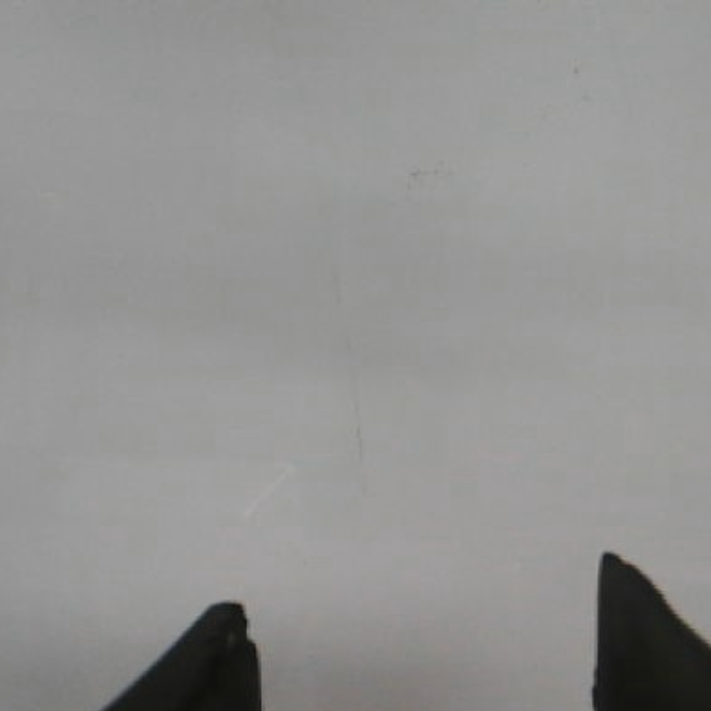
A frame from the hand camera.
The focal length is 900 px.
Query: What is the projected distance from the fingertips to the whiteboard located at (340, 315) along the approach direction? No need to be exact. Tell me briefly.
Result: Approximately 194mm.
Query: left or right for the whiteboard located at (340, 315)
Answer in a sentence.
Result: It's left for the whiteboard located at (340, 315).
